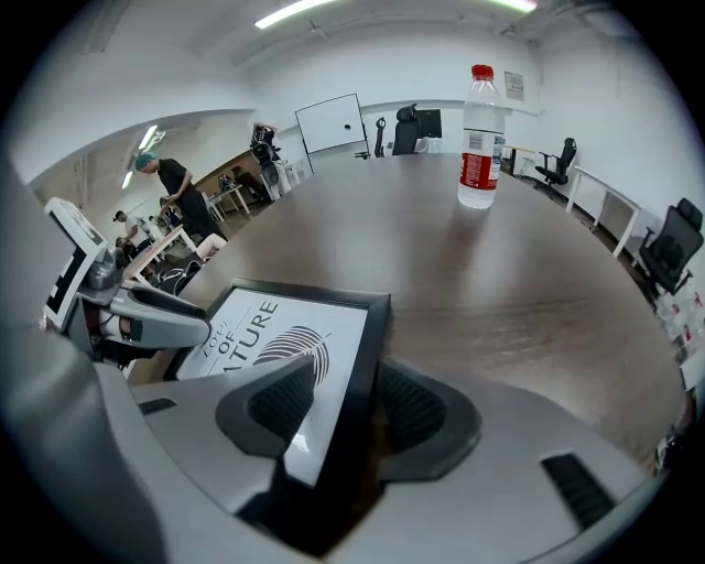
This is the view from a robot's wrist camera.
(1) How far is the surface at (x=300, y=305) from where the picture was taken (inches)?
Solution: approximately 6.0 in
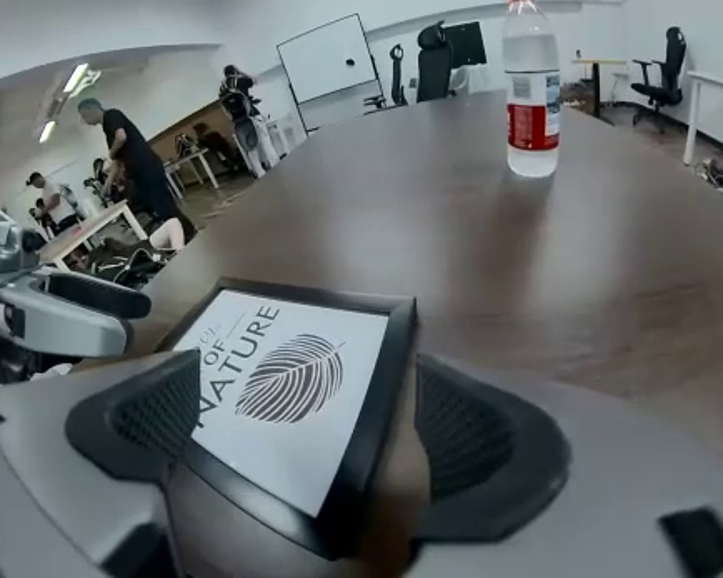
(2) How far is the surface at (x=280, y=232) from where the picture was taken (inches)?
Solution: approximately 12.7 in
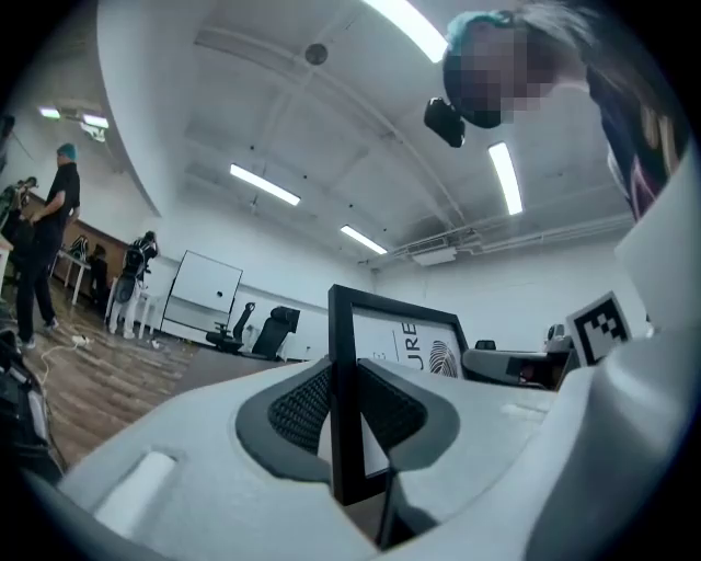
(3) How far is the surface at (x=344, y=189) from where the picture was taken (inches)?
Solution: approximately 114.2 in
